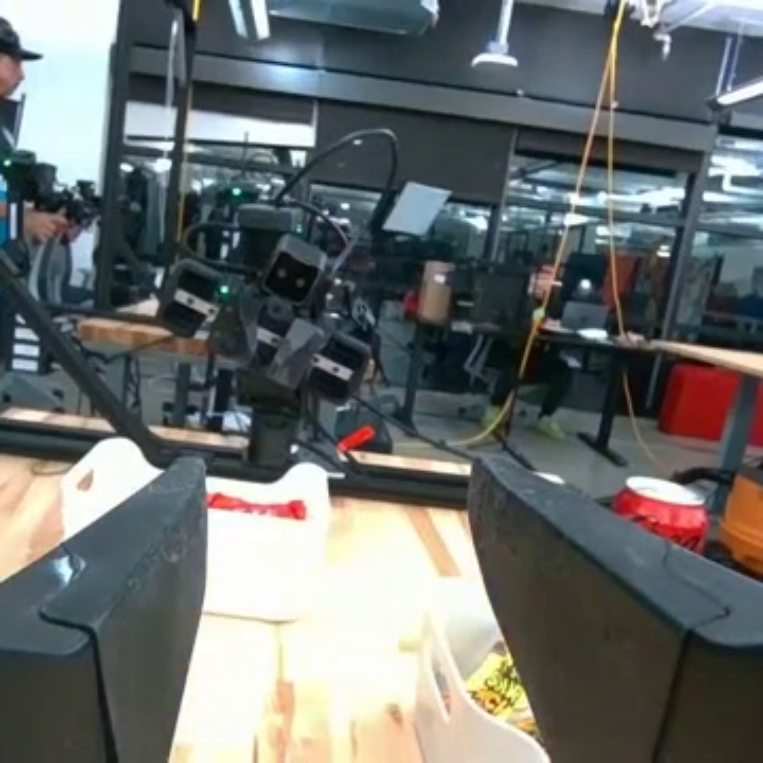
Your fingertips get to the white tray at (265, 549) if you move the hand 1.2 in left, 8.8 in down and 12.2 in forward.
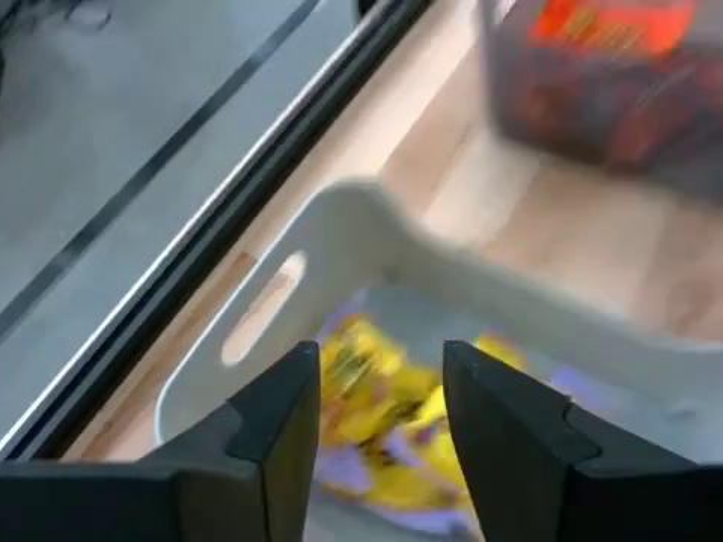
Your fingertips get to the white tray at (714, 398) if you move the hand 5.0 in right, 1.8 in down and 2.1 in forward.
